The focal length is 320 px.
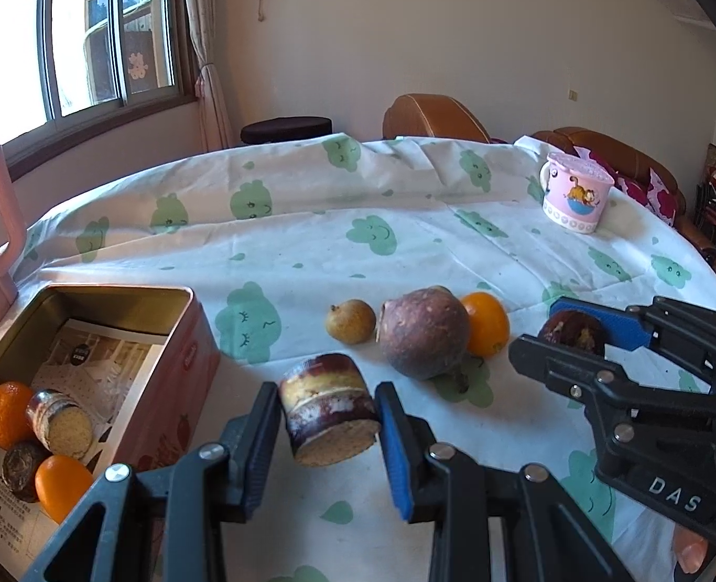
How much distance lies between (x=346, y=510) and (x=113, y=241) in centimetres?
32.4

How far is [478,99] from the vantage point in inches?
79.49

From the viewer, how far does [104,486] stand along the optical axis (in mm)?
47

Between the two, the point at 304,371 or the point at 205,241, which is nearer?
the point at 304,371

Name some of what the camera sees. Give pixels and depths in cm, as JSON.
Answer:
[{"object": "small brown fruit", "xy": [350, 321], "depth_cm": 17.8}, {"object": "pink tin", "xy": [189, 349], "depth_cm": 13.5}, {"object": "pink cartoon cup", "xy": [574, 192], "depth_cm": 31.9}, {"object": "big brown round fruit", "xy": [422, 331], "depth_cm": 14.6}]

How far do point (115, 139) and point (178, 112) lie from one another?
0.632 metres

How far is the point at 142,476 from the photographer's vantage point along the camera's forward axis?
0.060 metres

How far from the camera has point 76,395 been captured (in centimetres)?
13.4

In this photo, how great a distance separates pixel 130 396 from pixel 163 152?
1.860 m

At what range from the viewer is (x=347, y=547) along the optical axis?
0.320 feet

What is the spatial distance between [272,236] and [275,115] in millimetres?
2277

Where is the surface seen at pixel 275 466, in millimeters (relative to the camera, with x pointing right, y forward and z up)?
(-36, 125, -79)

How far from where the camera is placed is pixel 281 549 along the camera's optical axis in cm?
9.5

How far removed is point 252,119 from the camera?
2099 millimetres

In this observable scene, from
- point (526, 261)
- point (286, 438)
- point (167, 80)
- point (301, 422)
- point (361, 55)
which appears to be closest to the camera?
point (301, 422)

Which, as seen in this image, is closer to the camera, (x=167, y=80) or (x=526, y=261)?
(x=526, y=261)

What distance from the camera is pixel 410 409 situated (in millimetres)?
153

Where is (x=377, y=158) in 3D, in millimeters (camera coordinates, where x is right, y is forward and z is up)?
(25, 347, 153)
